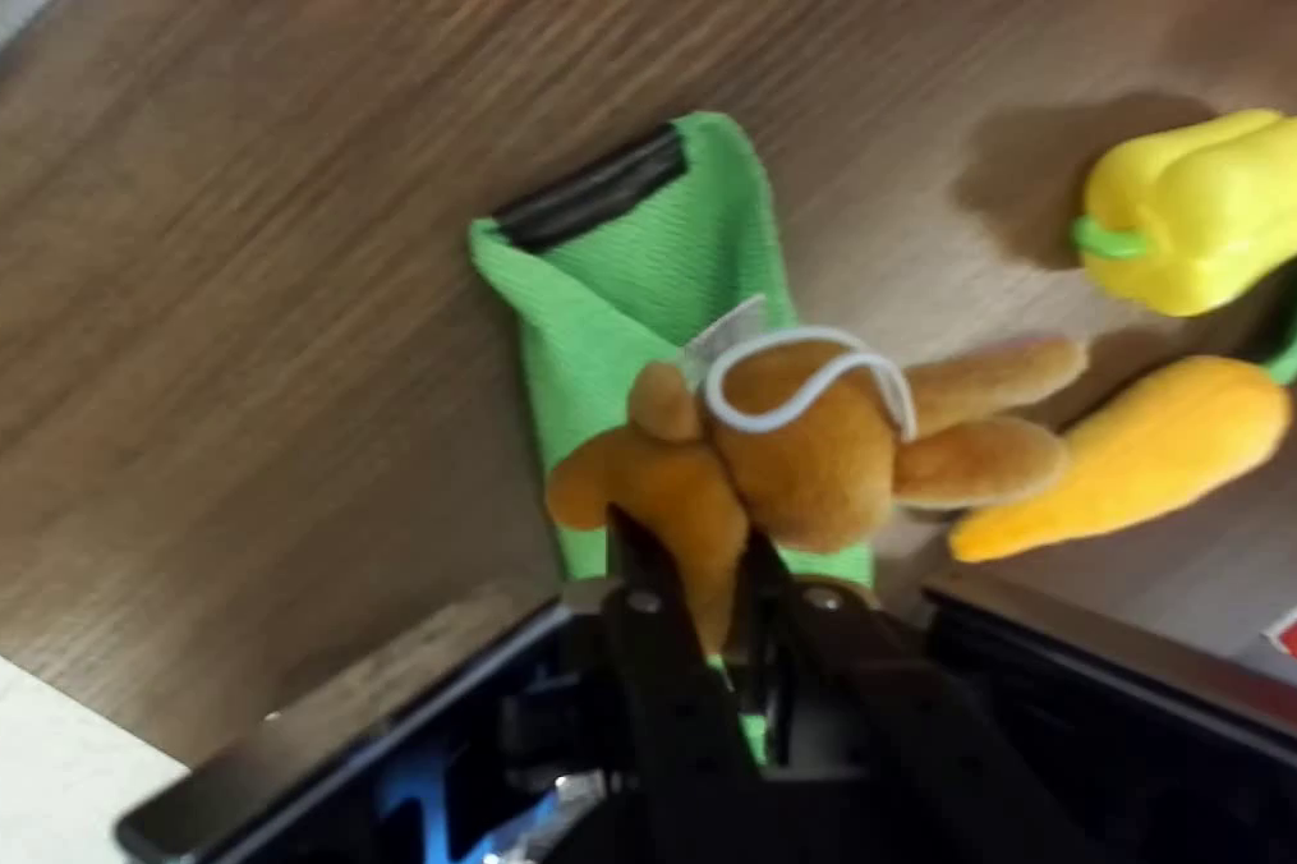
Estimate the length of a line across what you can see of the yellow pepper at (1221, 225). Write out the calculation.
Actual size ≈ 4.9 cm
Edges: (1196, 124), (1240, 297)
Size in pixels = √((1240 − 1196)² + (297 − 124)²) = 179 px
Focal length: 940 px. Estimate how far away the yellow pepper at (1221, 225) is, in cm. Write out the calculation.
Depth = focal length × actual size / size in pixels = 940 × 4.9 / 179 = 25.7 cm
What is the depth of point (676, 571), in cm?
14.3
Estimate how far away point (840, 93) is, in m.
0.249
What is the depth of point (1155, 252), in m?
0.251
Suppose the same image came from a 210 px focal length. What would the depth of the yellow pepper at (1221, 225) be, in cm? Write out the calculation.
Depth = focal length × actual size / size in pixels = 210 × 4.9 / 179 = 5.7 cm
